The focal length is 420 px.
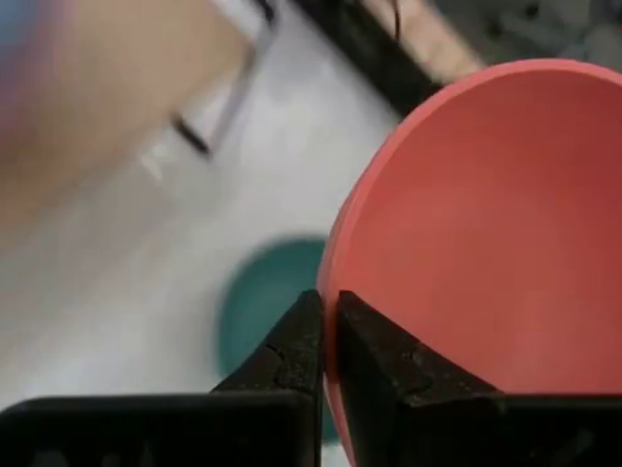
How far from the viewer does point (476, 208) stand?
0.15m

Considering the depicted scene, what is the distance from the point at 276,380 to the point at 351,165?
1.355 feet

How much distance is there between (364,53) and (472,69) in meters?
0.20

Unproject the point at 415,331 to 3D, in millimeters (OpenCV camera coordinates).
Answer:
(35, 33, 143)

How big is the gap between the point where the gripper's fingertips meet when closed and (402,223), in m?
0.04

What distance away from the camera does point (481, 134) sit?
135 millimetres

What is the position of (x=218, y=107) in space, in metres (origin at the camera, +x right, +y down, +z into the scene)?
(-0.091, -0.123, 0.407)

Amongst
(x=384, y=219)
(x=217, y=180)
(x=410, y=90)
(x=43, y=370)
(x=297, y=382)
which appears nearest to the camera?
(x=297, y=382)

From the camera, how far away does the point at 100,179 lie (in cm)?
33.7

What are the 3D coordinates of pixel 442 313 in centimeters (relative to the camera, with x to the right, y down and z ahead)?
(4.6, 2.8, 14.9)

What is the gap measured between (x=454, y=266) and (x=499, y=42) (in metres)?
2.35

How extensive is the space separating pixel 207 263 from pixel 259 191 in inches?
3.48

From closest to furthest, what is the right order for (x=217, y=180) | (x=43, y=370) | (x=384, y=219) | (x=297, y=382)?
(x=297, y=382)
(x=384, y=219)
(x=43, y=370)
(x=217, y=180)

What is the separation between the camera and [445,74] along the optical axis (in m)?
0.56

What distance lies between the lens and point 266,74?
44.2cm

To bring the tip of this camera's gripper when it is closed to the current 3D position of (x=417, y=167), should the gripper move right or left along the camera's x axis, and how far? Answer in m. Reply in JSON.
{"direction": "right", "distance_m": 0.029}

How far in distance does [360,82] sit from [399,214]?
399 millimetres

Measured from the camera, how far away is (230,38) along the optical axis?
1.420 ft

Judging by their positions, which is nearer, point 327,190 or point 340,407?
point 340,407

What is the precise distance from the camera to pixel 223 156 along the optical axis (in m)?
0.39

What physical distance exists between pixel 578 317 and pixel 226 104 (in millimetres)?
350

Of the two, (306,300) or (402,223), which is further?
(402,223)

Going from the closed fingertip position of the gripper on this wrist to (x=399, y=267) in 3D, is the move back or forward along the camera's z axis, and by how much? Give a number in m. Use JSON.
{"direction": "forward", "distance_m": 0.030}

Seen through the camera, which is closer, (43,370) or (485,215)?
(485,215)

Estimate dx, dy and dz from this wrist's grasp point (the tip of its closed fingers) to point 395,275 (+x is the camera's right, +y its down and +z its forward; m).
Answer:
(0.023, -0.006, 0.030)

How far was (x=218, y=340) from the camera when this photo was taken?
347 mm

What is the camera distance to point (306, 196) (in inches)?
16.71
